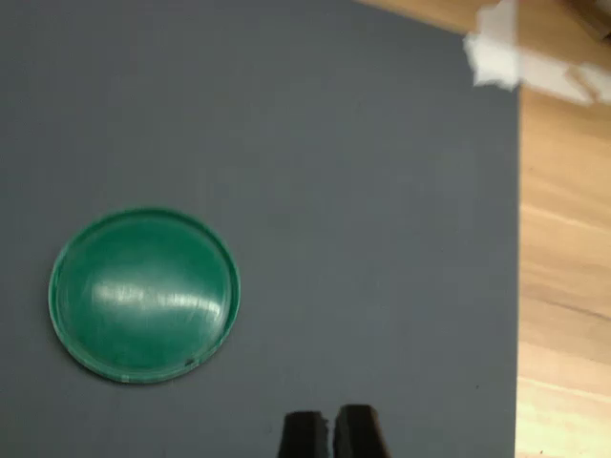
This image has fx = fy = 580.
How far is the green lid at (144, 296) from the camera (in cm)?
26.6
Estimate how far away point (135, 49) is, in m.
0.347
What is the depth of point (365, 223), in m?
0.333
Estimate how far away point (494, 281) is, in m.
0.338
